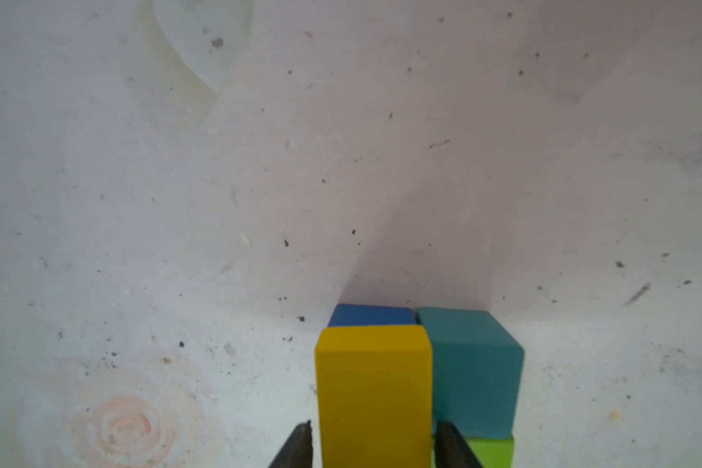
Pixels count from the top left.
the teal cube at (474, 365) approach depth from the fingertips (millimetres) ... 7
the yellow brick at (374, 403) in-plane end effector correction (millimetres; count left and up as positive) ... -1, 22
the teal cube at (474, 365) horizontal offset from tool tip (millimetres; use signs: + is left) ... -31
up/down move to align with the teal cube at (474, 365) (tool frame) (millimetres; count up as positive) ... 21
